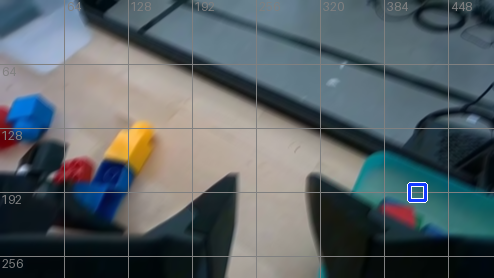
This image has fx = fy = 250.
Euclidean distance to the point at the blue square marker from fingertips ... 7.9 inches
